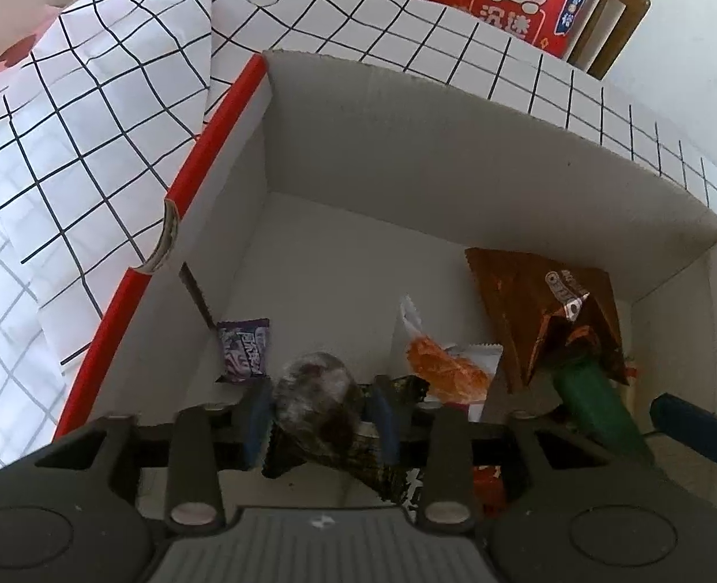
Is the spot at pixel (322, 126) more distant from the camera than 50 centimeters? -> No.
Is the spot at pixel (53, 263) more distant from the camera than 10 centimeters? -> Yes.
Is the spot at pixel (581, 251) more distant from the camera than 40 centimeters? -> No.
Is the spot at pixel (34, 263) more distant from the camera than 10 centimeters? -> Yes.
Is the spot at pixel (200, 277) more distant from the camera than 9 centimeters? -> Yes.
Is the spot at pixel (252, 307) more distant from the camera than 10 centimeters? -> Yes.
